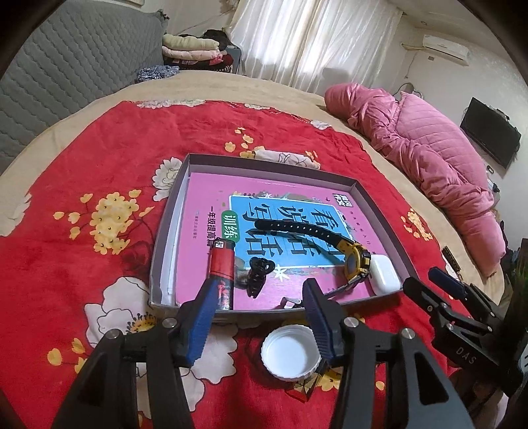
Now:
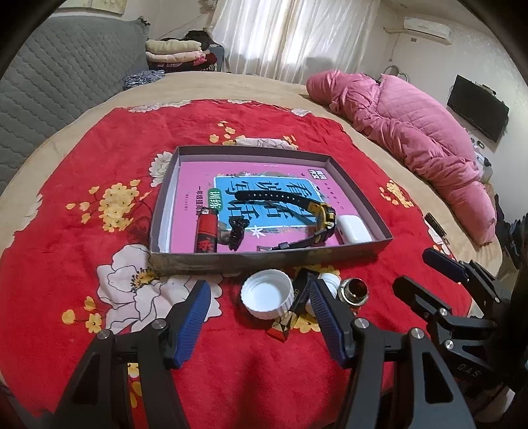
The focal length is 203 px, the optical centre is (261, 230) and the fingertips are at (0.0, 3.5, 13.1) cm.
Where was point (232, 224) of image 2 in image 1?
[253, 267]
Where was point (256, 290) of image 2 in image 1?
[276, 344]
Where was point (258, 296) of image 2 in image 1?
[279, 353]
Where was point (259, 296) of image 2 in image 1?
[280, 353]
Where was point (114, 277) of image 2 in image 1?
[105, 321]
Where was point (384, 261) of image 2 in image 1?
[408, 305]
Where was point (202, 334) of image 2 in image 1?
[213, 397]
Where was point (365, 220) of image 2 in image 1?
[392, 260]
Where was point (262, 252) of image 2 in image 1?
[292, 309]
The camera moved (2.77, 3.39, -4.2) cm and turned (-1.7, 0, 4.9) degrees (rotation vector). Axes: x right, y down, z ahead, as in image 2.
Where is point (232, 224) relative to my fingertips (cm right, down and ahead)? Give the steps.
Same point in image 1: (253, 267)
Lens distortion: small
Corrected for the turn = (253, 267) rotated by (1.7, 0, -4.9) degrees = (256, 261)
Parallax in y = 261 - 224 = 37 px
Pixels from centre = 261 - 230 = 31 px
Depth = (focal length · move down - pixels from centre · move ahead) / parallax = (203 · 3.39 - 31 · (-4.2)) / 37 = (688.17 - (-130.2)) / 37 = 818.37 / 37 = 22.1 cm
Right of the camera ≈ -3.3 cm
Down from the camera ≈ -0.7 cm
Offset = (right, down, depth) - fingertips = (-3.3, -0.7, 22.1) - (0.0, 3.5, 13.1) = (-3.3, -4.2, 9.0) cm
Would the fingertips close on that exact spot? no
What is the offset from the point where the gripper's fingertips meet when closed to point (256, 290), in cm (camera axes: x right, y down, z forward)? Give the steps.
Same point in image 1: (276, 344)
Lens distortion: too large to triangulate
Depth ≈ 19.0 cm
Right of the camera ≈ -0.6 cm
Down from the camera ≈ 5.7 cm
Offset = (right, down, depth) - fingertips = (-0.6, 5.7, 19.0) - (0.0, 3.5, 13.1) = (-0.6, 2.2, 5.9) cm
Would the fingertips close on that exact spot? no
